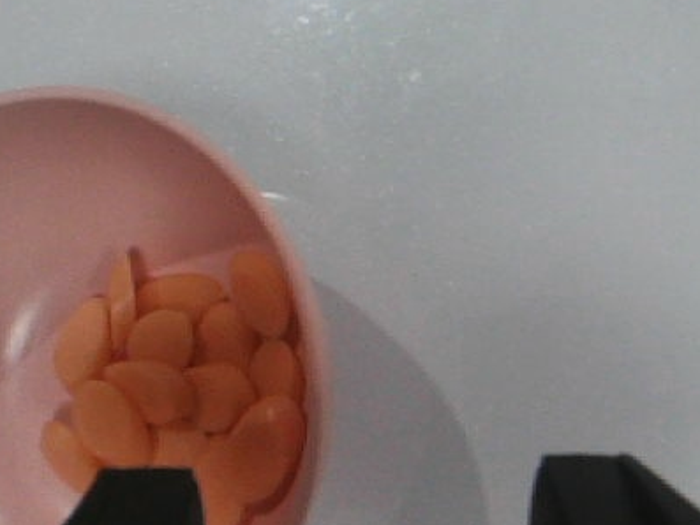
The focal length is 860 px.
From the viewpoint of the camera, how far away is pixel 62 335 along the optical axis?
0.758 ft

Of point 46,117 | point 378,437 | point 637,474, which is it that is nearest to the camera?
point 637,474

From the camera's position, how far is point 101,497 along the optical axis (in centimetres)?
10.1

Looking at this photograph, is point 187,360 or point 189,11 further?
point 189,11

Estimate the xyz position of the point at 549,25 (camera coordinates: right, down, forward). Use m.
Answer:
(0.052, -0.062, 0.229)

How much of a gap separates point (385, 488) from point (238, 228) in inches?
3.05

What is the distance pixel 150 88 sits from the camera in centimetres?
25.2

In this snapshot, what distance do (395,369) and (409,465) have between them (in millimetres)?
25

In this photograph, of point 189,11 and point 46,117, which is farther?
point 189,11

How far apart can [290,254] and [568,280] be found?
2.89 inches

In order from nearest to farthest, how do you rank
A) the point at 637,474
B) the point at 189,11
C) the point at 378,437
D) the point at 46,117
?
the point at 637,474
the point at 46,117
the point at 378,437
the point at 189,11

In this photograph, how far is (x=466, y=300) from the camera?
22.6 cm

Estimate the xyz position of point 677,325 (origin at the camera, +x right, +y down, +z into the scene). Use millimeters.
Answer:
(82, 16, 215)

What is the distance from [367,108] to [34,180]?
8.8 centimetres

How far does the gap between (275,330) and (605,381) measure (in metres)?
0.084

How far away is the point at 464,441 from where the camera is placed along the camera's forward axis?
0.726 feet

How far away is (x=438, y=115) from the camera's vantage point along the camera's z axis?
23.3cm

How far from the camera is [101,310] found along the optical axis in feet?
0.751

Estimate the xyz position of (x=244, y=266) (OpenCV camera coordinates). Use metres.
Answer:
(-0.026, 0.001, 0.214)

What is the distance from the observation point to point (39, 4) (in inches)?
10.42

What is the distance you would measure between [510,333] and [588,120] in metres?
0.058

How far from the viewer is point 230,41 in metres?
0.249
